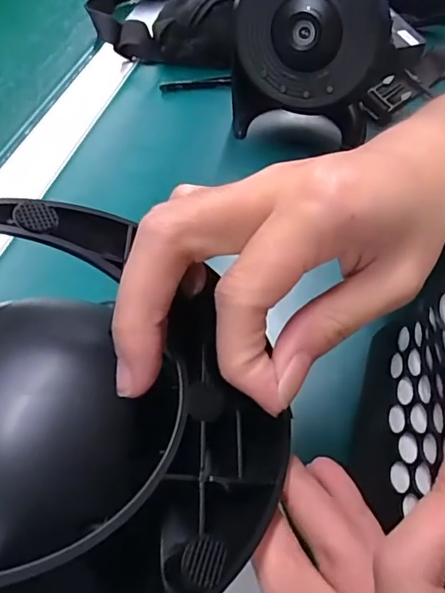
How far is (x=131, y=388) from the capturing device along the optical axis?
13.7 centimetres

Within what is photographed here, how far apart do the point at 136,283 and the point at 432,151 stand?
0.12 metres

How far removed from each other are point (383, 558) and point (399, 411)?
0.07m

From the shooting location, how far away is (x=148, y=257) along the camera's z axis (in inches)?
5.12

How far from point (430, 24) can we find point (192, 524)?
55.8cm

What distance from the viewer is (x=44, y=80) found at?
1.495 ft

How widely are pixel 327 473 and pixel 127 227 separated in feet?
0.34

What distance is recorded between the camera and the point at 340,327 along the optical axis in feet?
0.48

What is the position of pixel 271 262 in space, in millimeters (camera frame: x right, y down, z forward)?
(15, -10, 132)

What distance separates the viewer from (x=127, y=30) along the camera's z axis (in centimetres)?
44.5

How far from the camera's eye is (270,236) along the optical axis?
0.443 feet

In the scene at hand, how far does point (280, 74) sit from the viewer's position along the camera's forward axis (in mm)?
344

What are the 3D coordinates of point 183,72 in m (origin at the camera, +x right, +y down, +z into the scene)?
(-0.033, -0.216, 0.456)

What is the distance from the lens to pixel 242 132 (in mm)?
397

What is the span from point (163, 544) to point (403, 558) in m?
0.06

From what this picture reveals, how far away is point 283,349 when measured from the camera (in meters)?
0.15

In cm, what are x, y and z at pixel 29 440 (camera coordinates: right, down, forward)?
(-5.6, 4.2, 16.4)

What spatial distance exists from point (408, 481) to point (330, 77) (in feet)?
0.90
